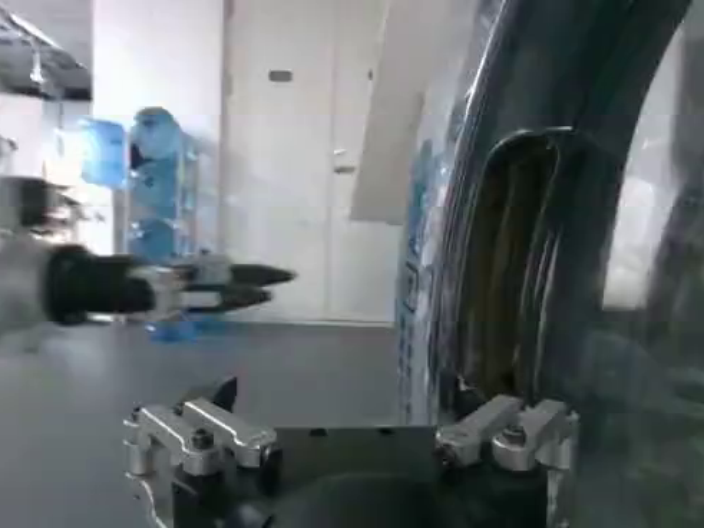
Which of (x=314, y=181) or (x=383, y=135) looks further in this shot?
(x=314, y=181)

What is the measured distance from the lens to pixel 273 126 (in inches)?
159.48

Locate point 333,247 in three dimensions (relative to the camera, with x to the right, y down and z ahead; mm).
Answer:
(-165, -137, 4040)

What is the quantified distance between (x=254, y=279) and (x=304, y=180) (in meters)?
3.689

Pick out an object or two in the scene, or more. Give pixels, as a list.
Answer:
- door (661, 217)

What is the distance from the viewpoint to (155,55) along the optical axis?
4.039 metres

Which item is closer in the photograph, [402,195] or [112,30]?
[402,195]

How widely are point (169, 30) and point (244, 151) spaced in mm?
1228

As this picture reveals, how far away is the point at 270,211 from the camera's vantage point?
4065 millimetres

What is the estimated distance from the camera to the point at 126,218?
352.4 cm

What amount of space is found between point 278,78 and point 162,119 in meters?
1.040

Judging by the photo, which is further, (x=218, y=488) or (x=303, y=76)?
(x=303, y=76)

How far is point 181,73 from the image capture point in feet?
13.258

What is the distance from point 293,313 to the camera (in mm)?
4049

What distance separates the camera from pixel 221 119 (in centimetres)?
405.8

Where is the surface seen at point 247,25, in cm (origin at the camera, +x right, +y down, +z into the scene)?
(-90.0, -203.6, 403.0)

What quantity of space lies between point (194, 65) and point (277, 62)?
0.725m

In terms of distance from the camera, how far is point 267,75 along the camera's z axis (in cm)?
403.9
